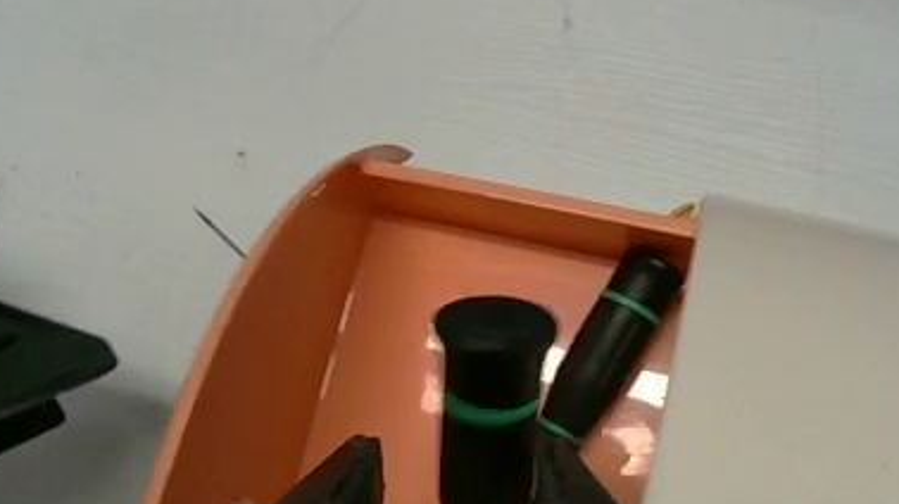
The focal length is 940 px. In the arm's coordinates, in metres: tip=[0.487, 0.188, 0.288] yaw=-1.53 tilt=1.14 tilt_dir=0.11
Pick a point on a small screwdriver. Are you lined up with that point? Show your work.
Small screwdriver: at (493, 336)
Going straight down, the gripper lands at: (458, 460)
Offset right in the image ≈ 0.010 m
Offset up in the image ≈ 0.015 m
Image right, in the arm's axes = (cos(yaw), sin(yaw)) = (cos(-1.53), sin(-1.53)) = (0.041, -0.999)
Image up, in the arm's axes = (-sin(yaw), cos(yaw)) = (0.999, 0.041)
Move = offset right × image right + offset up × image up = 0.010 × (0.041, -0.999) + 0.015 × (0.999, 0.041) = (0.015, -0.009) m
Target = tip + move = (0.487, 0.188) + (0.015, -0.009) = (0.502, 0.179) m
Distance to move = √(0.015² + (-0.009)²) = 0.017 m
Lined up (within 0.02 m)? 0.017 < 0.02, so yes
